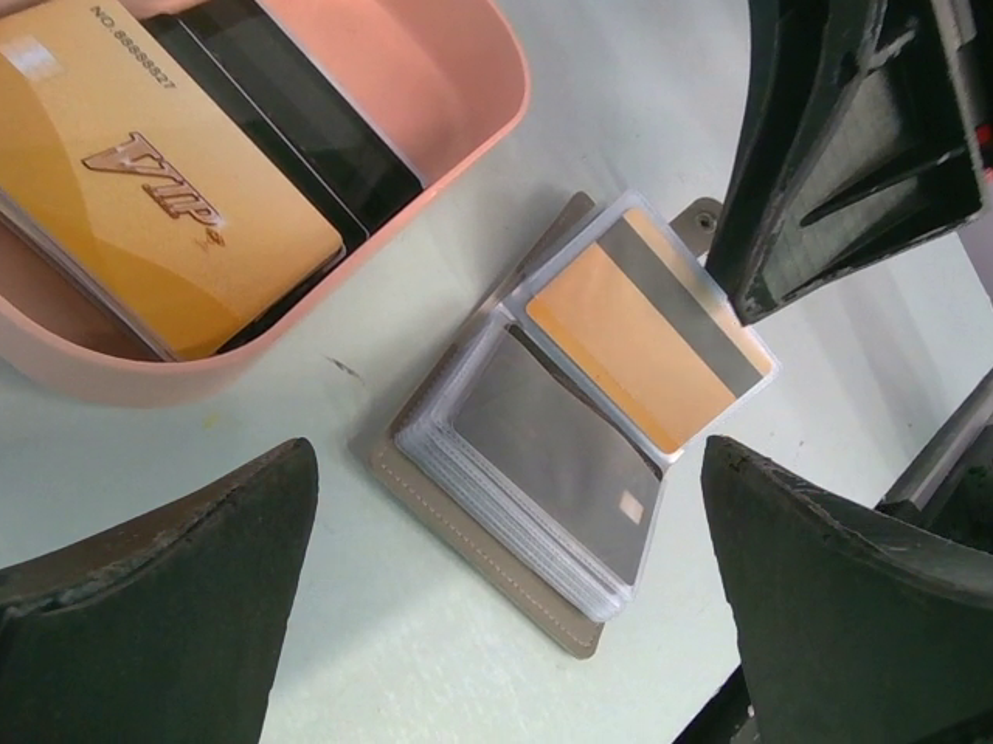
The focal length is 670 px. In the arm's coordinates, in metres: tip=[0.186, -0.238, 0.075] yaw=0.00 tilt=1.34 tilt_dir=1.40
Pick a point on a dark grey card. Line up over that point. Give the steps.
Dark grey card: at (528, 425)
Spot straight below the gripper: (377, 506)
Gap right in the image ≈ 0.043 m
Gap up in the image ≈ 0.029 m
Image right, in the arm's axes = (cos(yaw), sin(yaw)) = (cos(0.00), sin(0.00)) = (1.000, 0.000)
Image up, in the arm's axes = (-sin(yaw), cos(yaw)) = (0.000, 1.000)
Move = gap right × image right + gap up × image up = 0.043 × (1.000, 0.000) + 0.029 × (0.000, 1.000) = (0.043, 0.029) m
Target = tip + move = (0.186, -0.238) + (0.043, 0.029) = (0.229, -0.209) m
Length of the move = √(0.043² + 0.029²) = 0.052 m
Lined up already (within 0.02 m)? 0.052 ≥ 0.02, so no
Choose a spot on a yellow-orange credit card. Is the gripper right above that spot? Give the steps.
Yellow-orange credit card: at (53, 93)
Spot straight below the gripper: (377, 506)
Gap right in the image ≈ -0.102 m
Gap up in the image ≈ 0.076 m
Image right, in the arm's axes = (cos(yaw), sin(yaw)) = (cos(0.00), sin(0.00)) = (1.000, 0.000)
Image up, in the arm's axes = (-sin(yaw), cos(yaw)) = (0.000, 1.000)
Move = gap right × image right + gap up × image up = -0.102 × (1.000, 0.000) + 0.076 × (0.000, 1.000) = (-0.102, 0.076) m
Target = tip + move = (0.186, -0.238) + (-0.102, 0.076) = (0.084, -0.162) m
Length of the move = √((-0.102)² + 0.076²) = 0.127 m
Lined up (within 0.02 m)? 0.127 ≥ 0.02, so no
